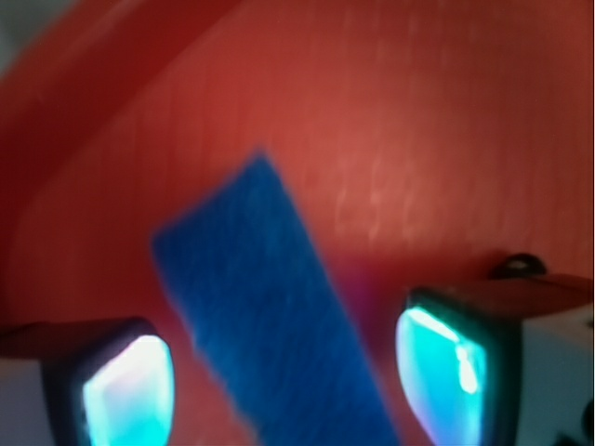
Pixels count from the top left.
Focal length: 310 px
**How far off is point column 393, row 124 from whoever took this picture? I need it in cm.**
approximately 9.7 cm

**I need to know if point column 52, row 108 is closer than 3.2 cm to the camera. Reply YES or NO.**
NO

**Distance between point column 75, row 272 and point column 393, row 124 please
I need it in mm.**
approximately 112 mm

